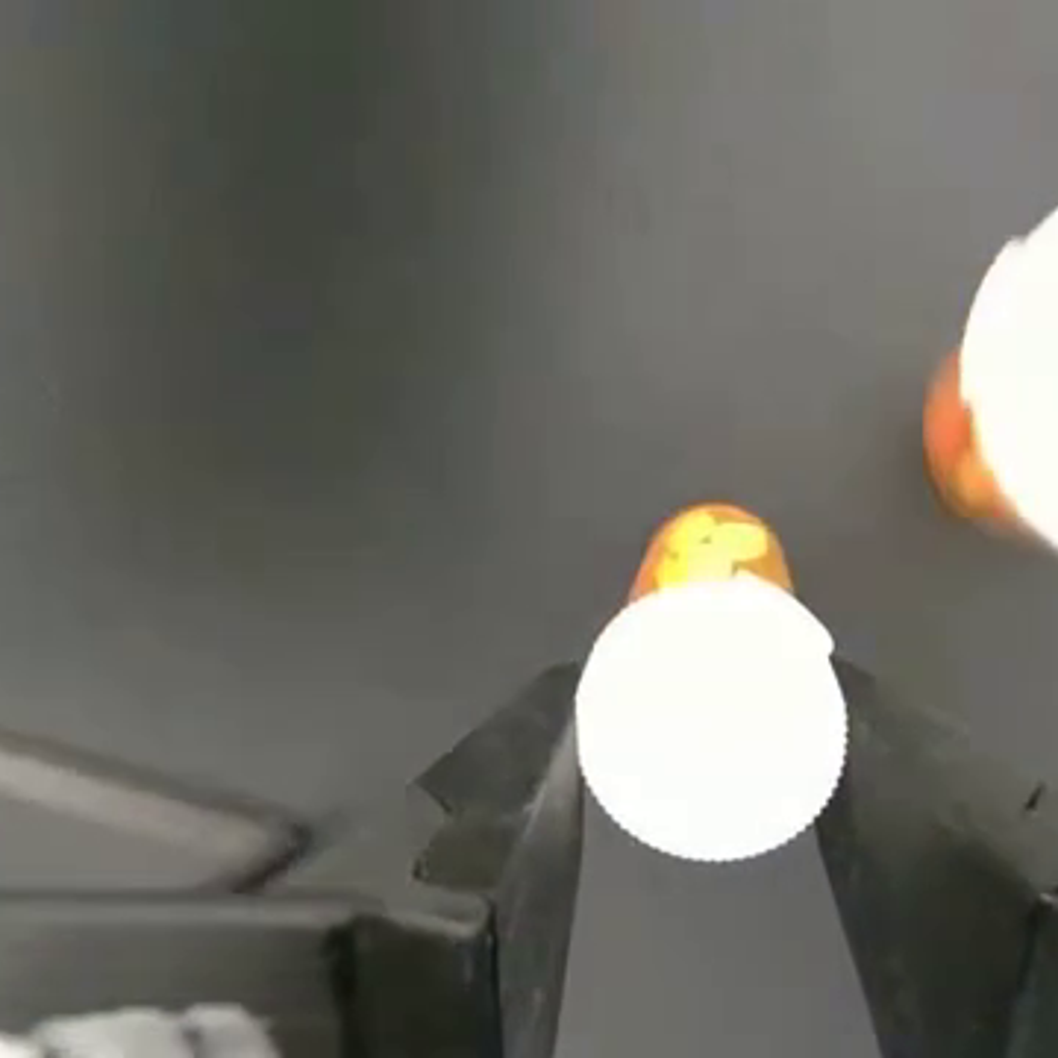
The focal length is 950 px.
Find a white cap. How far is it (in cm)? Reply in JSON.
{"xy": [712, 721], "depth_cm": 9.0}
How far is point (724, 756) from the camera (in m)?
0.090
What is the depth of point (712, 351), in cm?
18.3
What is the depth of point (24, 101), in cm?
21.1
